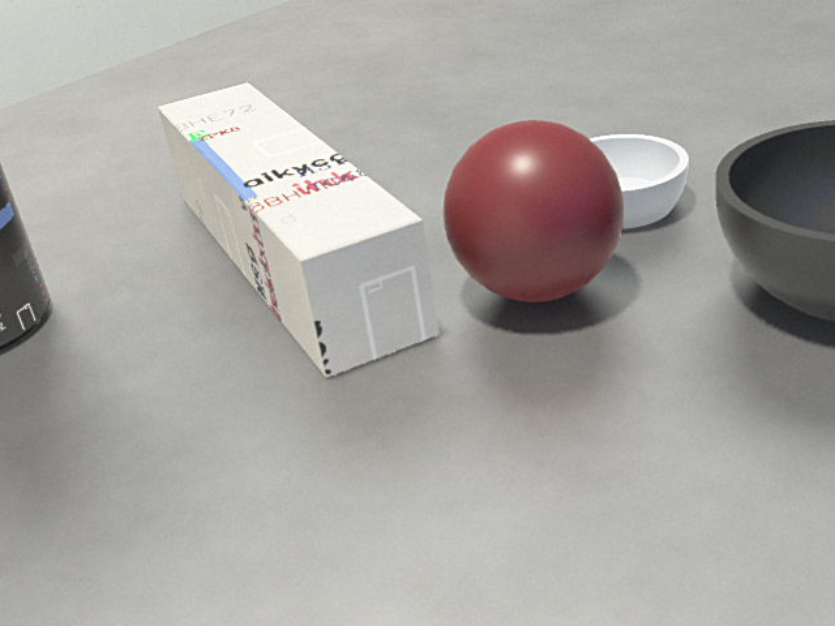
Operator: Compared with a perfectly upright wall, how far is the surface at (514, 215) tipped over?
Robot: 27 deg.
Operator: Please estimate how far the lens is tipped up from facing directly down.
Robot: 59 deg.
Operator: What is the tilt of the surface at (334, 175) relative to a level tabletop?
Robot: 0 deg.
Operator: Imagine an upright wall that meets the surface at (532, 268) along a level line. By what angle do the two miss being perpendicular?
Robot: 79 deg.
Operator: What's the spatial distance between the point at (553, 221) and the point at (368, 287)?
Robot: 6.7 centimetres.
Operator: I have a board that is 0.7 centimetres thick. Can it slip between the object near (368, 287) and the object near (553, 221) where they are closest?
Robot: Yes.
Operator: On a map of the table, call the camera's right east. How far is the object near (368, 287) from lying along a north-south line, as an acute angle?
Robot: 22 deg.
